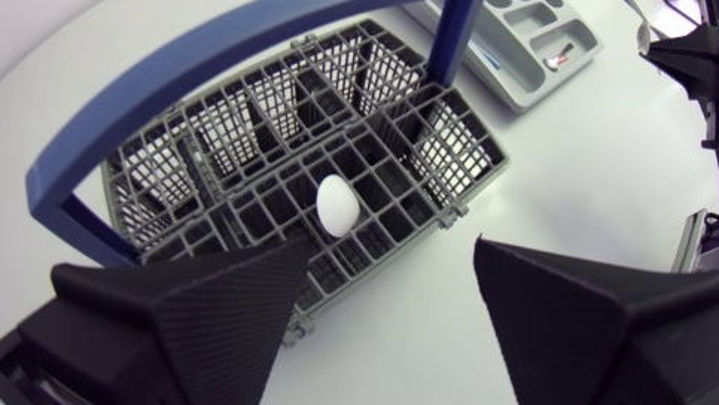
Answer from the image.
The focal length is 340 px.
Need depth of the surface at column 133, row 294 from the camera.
4.5 centimetres.
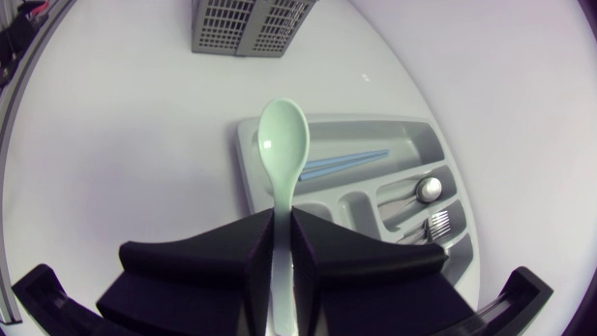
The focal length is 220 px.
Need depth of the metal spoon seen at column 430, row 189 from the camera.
33.2 centimetres.
